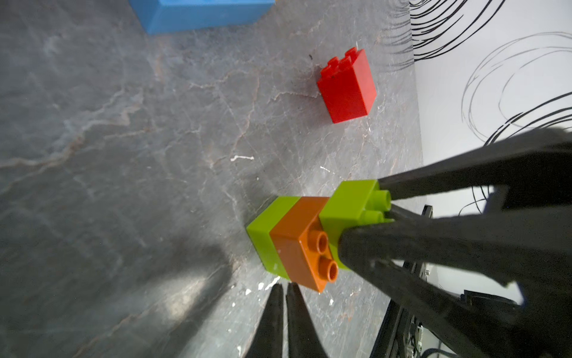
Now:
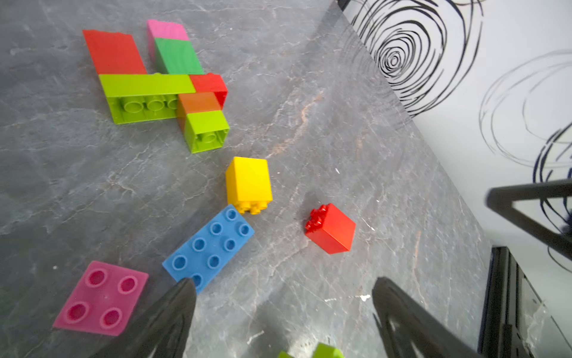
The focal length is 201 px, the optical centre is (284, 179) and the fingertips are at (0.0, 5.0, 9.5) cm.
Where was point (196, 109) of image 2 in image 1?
out of view
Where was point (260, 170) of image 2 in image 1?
out of view
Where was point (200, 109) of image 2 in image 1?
out of view
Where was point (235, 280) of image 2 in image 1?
[226, 68]
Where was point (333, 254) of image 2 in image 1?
[338, 124]
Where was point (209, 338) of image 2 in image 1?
[175, 119]
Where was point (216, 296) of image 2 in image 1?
[196, 68]
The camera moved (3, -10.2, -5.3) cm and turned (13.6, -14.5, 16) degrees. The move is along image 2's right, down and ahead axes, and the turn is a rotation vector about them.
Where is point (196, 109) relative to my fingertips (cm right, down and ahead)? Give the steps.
Same point in image 1: out of view, so can't triangulate
Estimated depth ≈ 17.6 cm
Right of the camera ≈ -7.7 cm
Down from the camera ≈ -5.8 cm
Offset = (right, down, depth) - fingertips = (-7.7, -5.8, 17.6) - (0.0, 5.0, 9.5) = (-7.7, -10.8, 8.1) cm
Between the fingers? no
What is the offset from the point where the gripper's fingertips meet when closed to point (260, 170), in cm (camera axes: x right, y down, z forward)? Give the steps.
Same point in image 1: out of view, so can't triangulate
Estimated depth ≈ 18.7 cm
Right of the camera = (x - centre x) * depth / focal length = (260 - 284) * 18.7 / 201 = -2.2 cm
Down from the camera = (y - centre y) * depth / focal length = (170 - 179) * 18.7 / 201 = -0.8 cm
Offset = (right, down, depth) - fingertips = (-2.2, -0.8, 18.7) - (0.0, 5.0, 9.5) = (-2.2, -5.8, 9.2) cm
Between the fingers? no
